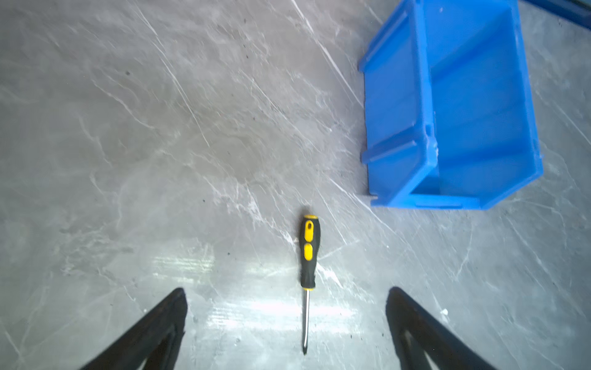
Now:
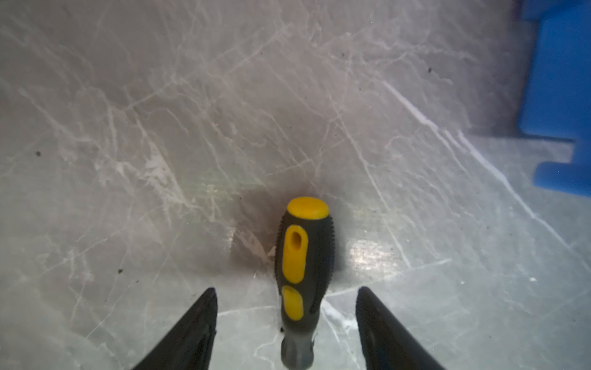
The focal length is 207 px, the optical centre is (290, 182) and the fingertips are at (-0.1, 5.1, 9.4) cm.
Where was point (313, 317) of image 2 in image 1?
[315, 258]
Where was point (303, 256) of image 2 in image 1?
[312, 231]
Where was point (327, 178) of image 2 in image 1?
[314, 209]
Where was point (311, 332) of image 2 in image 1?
[314, 269]
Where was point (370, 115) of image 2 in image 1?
[326, 187]
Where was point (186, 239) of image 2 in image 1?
[260, 236]
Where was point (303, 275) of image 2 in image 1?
[312, 238]
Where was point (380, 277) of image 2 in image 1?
[337, 249]
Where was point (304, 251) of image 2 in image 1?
[312, 229]
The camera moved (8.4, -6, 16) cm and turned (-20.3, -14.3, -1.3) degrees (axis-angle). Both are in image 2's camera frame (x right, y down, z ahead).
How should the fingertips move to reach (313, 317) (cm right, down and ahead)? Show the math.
Match in image 1: (315, 258)
Lens distortion: small
Without the rotation = (315, 258) rotated by (20.3, 14.3, 1.3) degrees = (366, 184)
Disparity in y = 184 − 317 = -133 px
Pixels from centre = 184 − 182 = 2 px
Depth = (focal length × move down − pixels from centre × move ahead) ÷ disparity = (207 × (-6) − 2 × 16) ÷ (-133) = (-1242 − 32) ÷ (-133) = -1274 ÷ (-133) = 9.6 cm
Right of the camera ≈ 1.0 cm
Down from the camera ≈ 5.8 cm
From the fingertips = (right, down, depth) − fingertips = (1.0, 5.8, 9.6) − (-0.1, 5.1, 9.4) = (1.1, 0.7, 0.2) cm
Between the fingers? yes
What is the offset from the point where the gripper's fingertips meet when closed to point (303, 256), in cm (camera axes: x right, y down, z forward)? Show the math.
Match in image 1: (312, 231)
Lens distortion: small
Without the rotation = (312, 231) rotated by (20.3, 14.3, 1.3) degrees = (366, 158)
Disparity in y = 158 − 256 = -98 px
Pixels from centre = 158 − 182 = -24 px
Depth = (focal length × move down − pixels from centre × move ahead) ÷ disparity = (207 × (-6) − (-24) × 16) ÷ (-98) = (-1242 − (-384)) ÷ (-98) = -858 ÷ (-98) = 8.8 cm
Right of the camera ≈ 0.5 cm
Down from the camera ≈ 2.9 cm
From the fingertips = (right, down, depth) − fingertips = (0.5, 2.9, 8.8) − (-0.1, 5.1, 9.4) = (0.6, -2.2, -0.6) cm
Between the fingers? no
